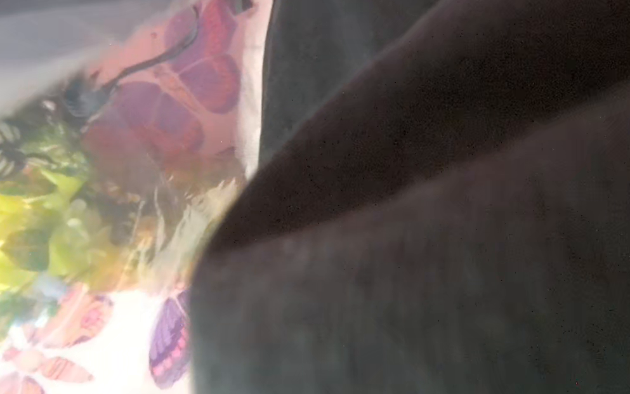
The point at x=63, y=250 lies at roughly 46.6 cm from the camera.
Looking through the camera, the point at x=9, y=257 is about 45.6 cm away.
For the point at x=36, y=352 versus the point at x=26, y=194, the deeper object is the point at x=36, y=352.
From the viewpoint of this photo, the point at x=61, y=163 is 41.2 cm away.
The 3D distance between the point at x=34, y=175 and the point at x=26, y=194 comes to 8.3 cm.
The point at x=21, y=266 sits 45.7 cm from the camera.
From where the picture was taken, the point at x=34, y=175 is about 40.7 cm away.
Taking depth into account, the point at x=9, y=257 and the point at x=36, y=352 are 22.5 cm apart.
